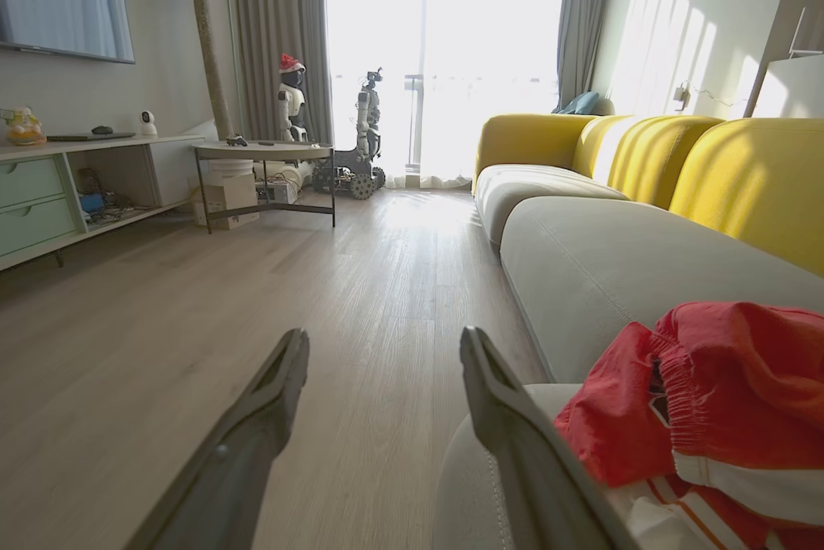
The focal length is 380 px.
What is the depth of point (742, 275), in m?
0.71
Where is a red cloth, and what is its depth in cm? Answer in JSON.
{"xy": [757, 373], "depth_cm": 19.0}
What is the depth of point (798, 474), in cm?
17.6
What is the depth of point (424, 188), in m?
3.86
